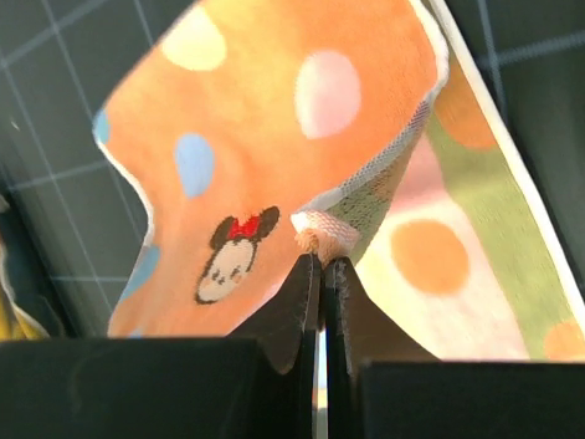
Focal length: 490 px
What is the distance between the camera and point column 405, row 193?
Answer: The depth is 24.9 centimeters.
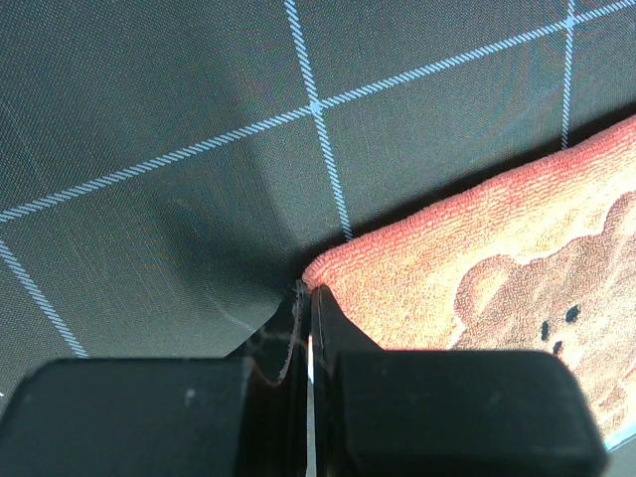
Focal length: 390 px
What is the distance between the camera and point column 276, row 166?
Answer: The depth is 13.1 centimeters.
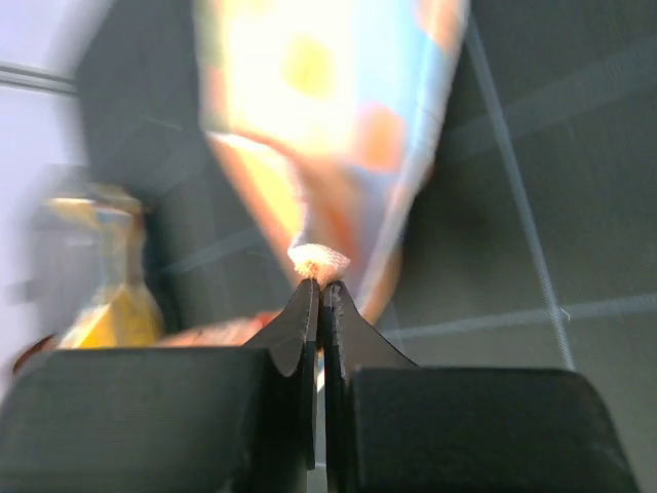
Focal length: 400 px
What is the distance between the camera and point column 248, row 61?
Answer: The depth is 32.7 centimeters.
